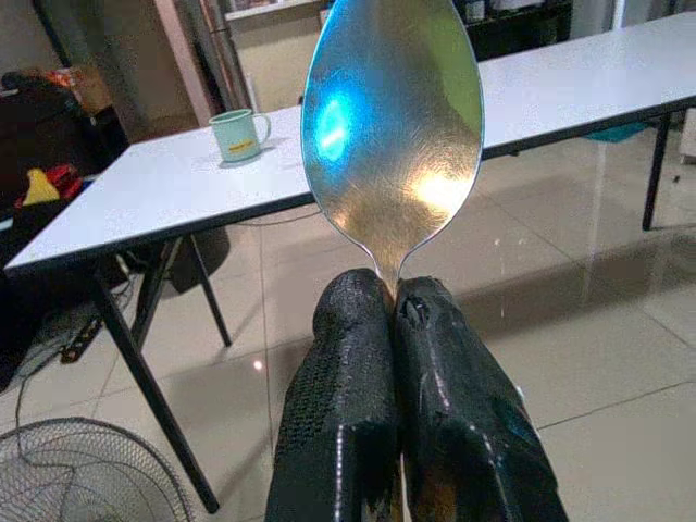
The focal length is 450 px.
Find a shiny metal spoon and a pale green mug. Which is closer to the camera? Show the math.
Shiny metal spoon: at (393, 111), depth ≈ 10.7 cm
Pale green mug: at (233, 127), depth ≈ 76.0 cm
Comparison: 10.7 < 76.0
Closer to the camera: shiny metal spoon
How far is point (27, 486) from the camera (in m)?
0.60
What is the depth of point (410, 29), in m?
0.10
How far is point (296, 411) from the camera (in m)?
0.06
